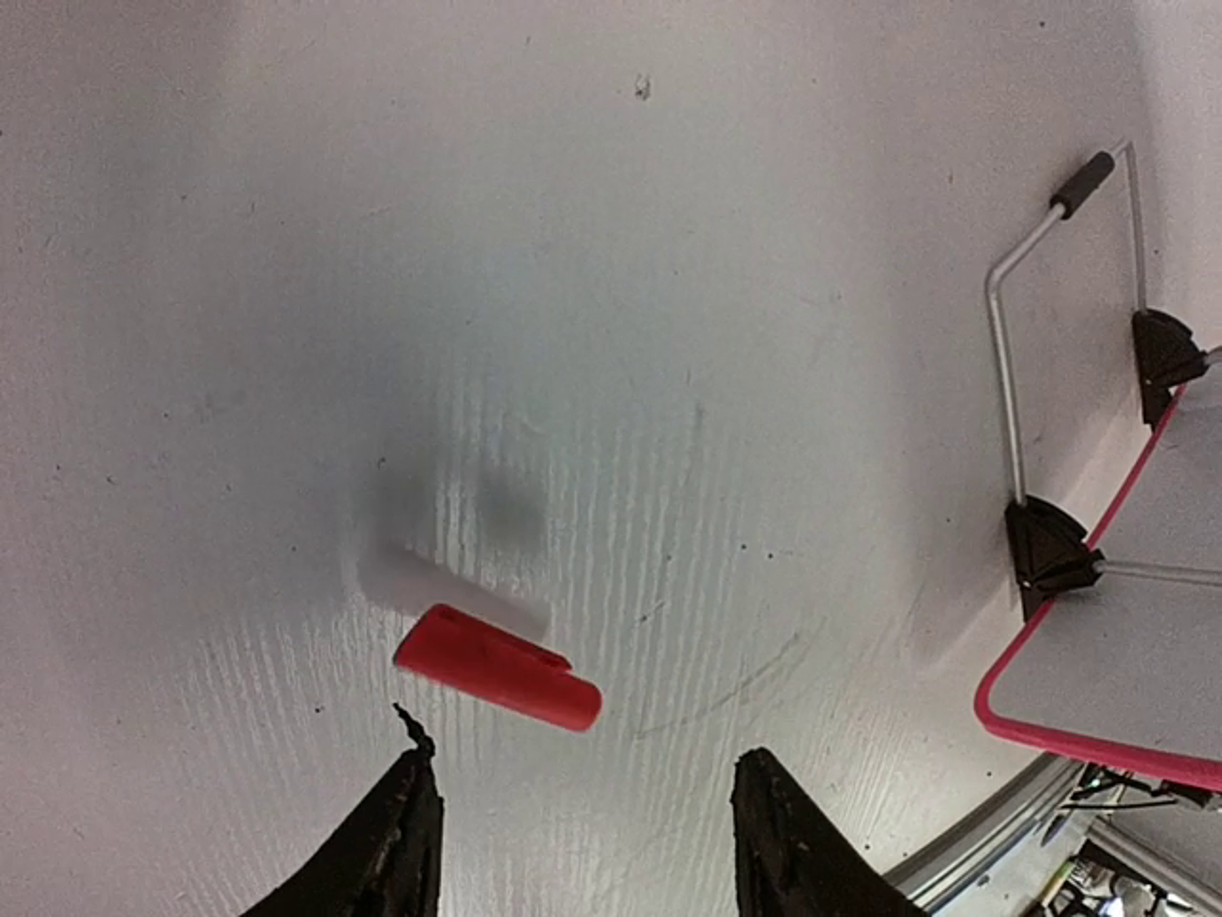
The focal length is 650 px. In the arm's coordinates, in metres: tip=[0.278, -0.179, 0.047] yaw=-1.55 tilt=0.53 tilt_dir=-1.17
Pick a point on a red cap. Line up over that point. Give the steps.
Red cap: pixel (451, 648)
Where the gripper would land: (517, 674)
Error right in the image ≈ -0.012 m
Error up in the image ≈ 0.008 m
Image right, in the arm's axes = (cos(yaw), sin(yaw)) = (cos(-1.55), sin(-1.55)) = (0.021, -1.000)
Image up, in the arm's axes = (-sin(yaw), cos(yaw)) = (1.000, 0.021)
Move = error right * image right + error up * image up = -0.012 * (0.021, -1.000) + 0.008 * (1.000, 0.021) = (0.008, 0.012) m
Target = tip + move = (0.278, -0.179) + (0.008, 0.012) = (0.286, -0.167) m
Distance to move = sqrt(0.008^2 + 0.012^2) = 0.014 m
Lined up to begin with (within 0.02 m)? 0.014 < 0.02, so yes
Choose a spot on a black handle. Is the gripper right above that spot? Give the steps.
Black handle: pixel (1083, 182)
Where the gripper would land: (517, 674)
Error right in the image ≈ 0.237 m
Error up in the image ≈ 0.125 m
Image right, in the arm's axes = (cos(yaw), sin(yaw)) = (cos(-1.55), sin(-1.55)) = (0.021, -1.000)
Image up, in the arm's axes = (-sin(yaw), cos(yaw)) = (1.000, 0.021)
Move = error right * image right + error up * image up = 0.237 * (0.021, -1.000) + 0.125 * (1.000, 0.021) = (0.130, -0.234) m
Target = tip + move = (0.278, -0.179) + (0.130, -0.234) = (0.408, -0.413) m
Distance to move = sqrt(0.130^2 + (-0.234)^2) = 0.268 m
Lined up (within 0.02 m)? 0.268 >= 0.02, so no
